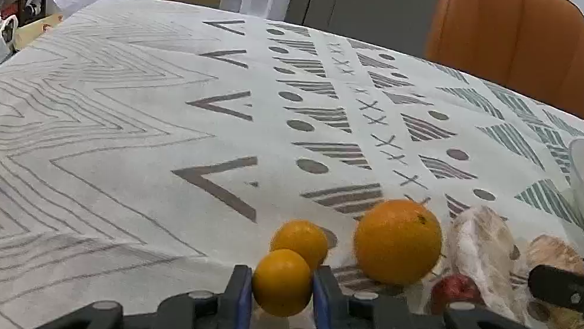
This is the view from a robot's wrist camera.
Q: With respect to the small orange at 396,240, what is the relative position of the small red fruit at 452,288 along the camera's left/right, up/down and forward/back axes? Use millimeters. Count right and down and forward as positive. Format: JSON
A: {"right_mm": 28, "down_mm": 23, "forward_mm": 1}
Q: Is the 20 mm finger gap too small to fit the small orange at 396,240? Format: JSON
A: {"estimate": true}
